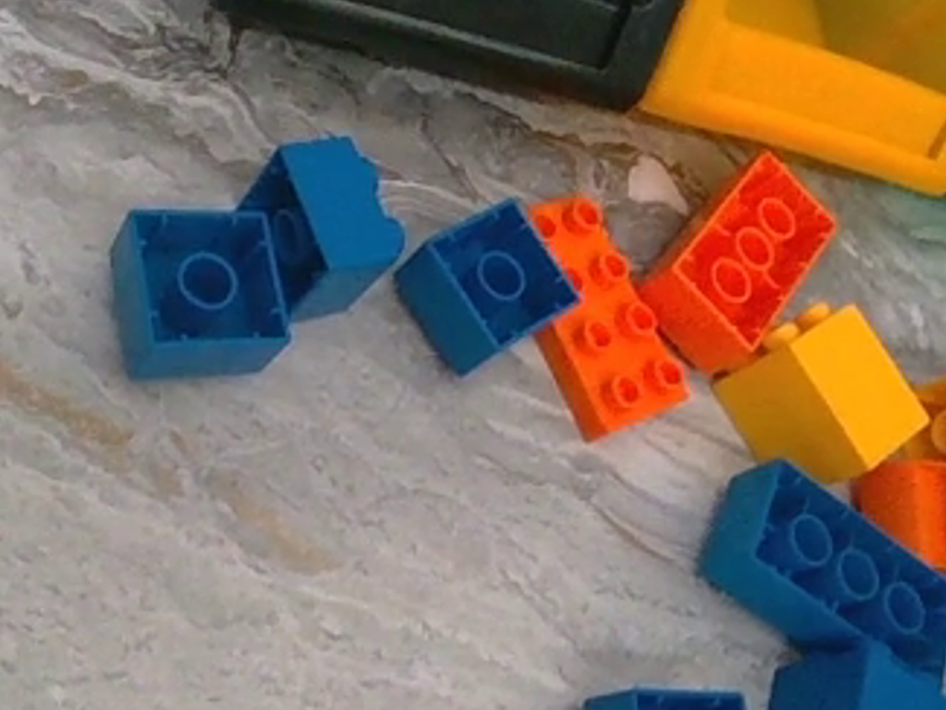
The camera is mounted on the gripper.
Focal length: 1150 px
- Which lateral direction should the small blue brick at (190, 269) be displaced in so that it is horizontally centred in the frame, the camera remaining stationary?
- right
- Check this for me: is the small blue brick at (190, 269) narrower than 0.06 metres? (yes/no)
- yes
